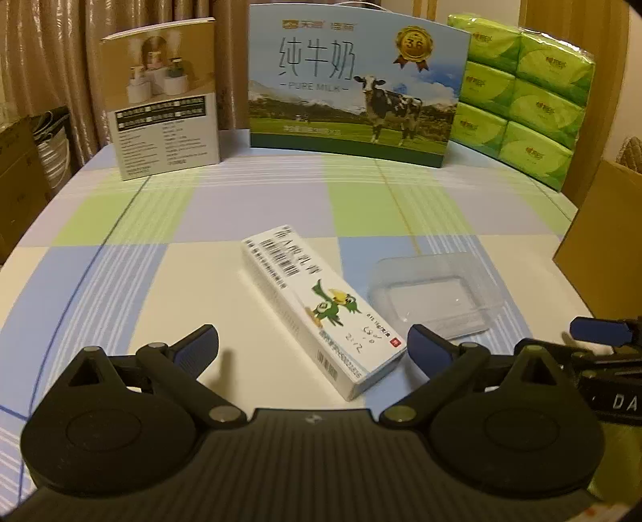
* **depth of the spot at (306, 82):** 32.4 cm.
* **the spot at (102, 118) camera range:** 97.5 cm.
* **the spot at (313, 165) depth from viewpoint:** 35.7 cm.
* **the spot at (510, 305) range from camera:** 20.6 cm.
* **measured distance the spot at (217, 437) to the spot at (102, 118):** 144.5 cm.
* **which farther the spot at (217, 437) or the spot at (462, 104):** The spot at (462, 104).
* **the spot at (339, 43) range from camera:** 28.8 cm.
